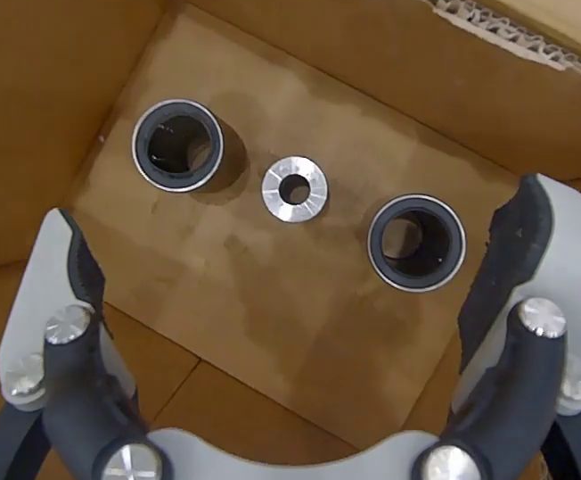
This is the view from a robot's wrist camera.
Measured in 3D, the distance from the silver collar near (293, 188) to the open cardboard box near (21, 24) is 16.0cm.
The actual distance between the point at (430, 6) and the point at (529, 356) is close to 11.8cm.
The depth of the open cardboard box near (21, 24) is 19.0cm.
